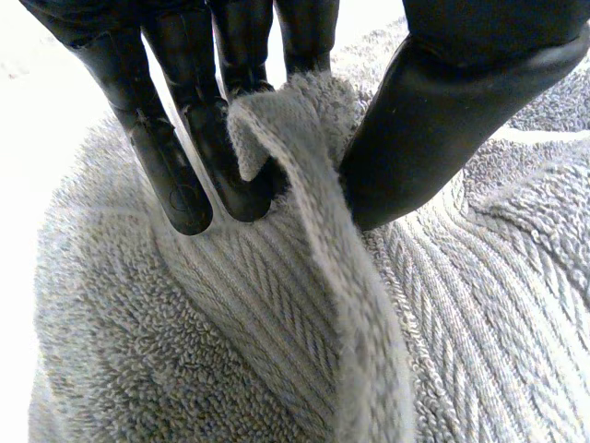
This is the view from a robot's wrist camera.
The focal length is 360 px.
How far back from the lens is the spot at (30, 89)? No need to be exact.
0.40 m

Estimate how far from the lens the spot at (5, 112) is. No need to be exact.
0.36 m

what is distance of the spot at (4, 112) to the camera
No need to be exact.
0.36 m

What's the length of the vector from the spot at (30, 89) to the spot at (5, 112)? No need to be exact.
0.05 m

